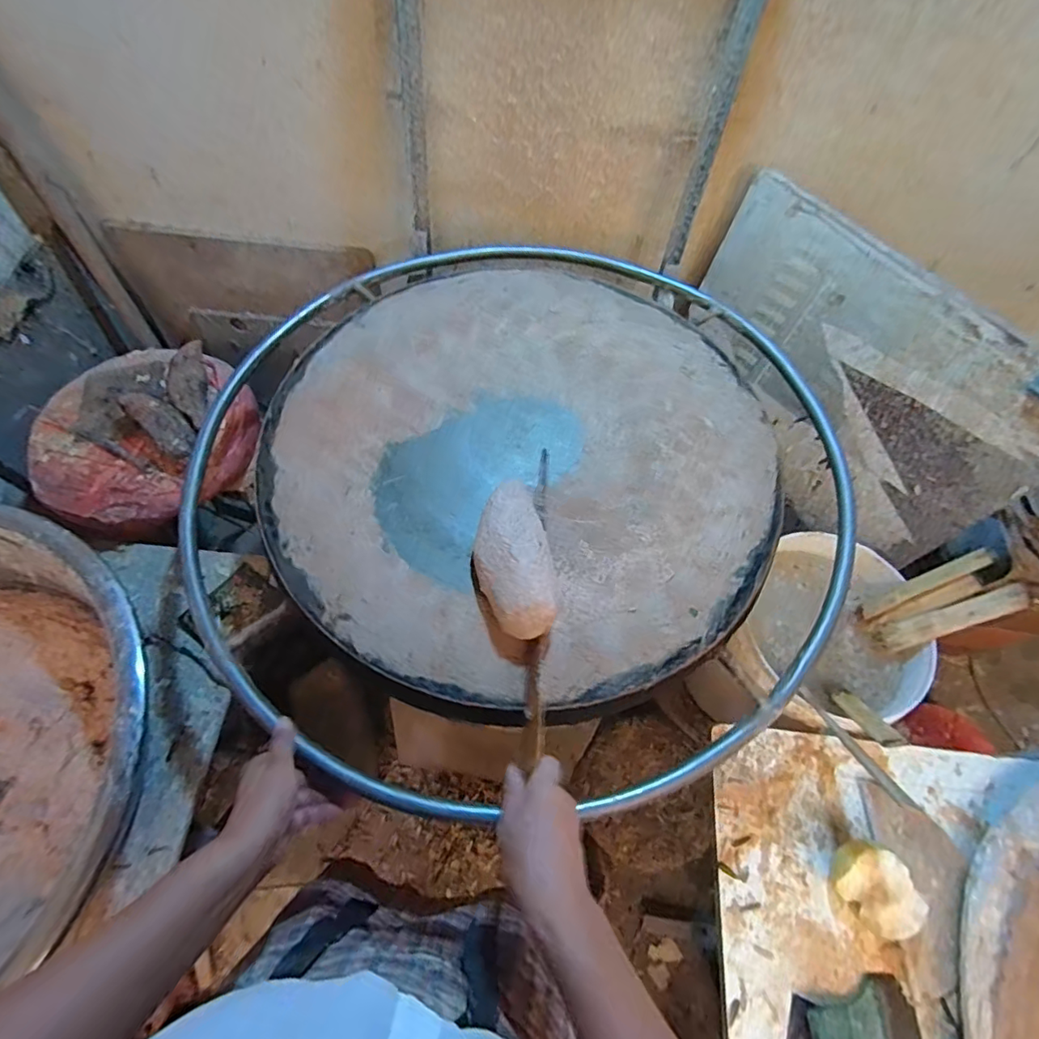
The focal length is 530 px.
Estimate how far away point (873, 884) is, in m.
0.56
